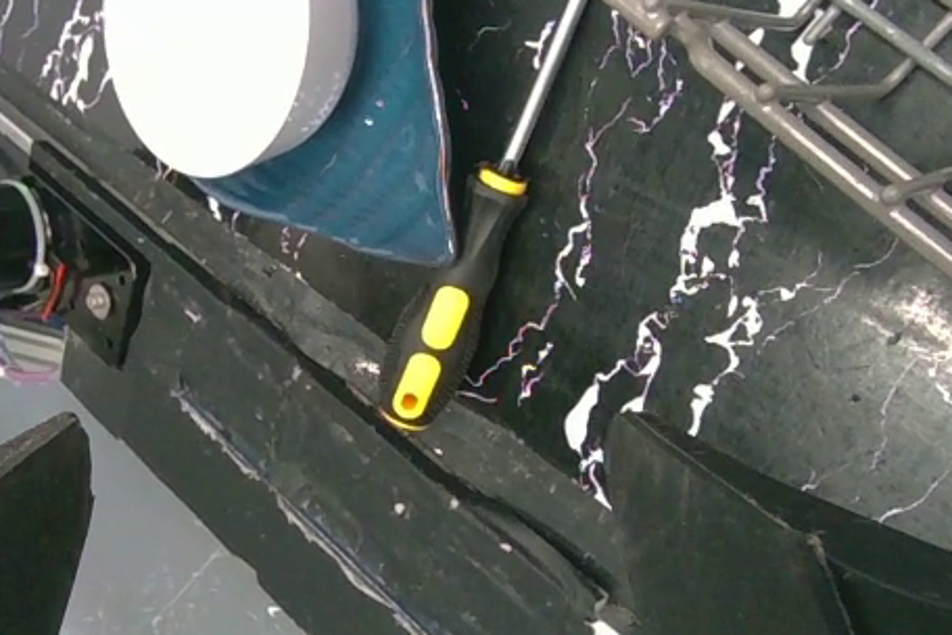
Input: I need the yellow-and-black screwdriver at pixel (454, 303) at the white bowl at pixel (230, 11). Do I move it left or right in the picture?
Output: left
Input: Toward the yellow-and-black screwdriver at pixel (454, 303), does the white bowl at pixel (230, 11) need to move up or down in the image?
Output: down
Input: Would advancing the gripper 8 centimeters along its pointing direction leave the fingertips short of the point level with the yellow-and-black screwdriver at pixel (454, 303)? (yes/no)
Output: Yes
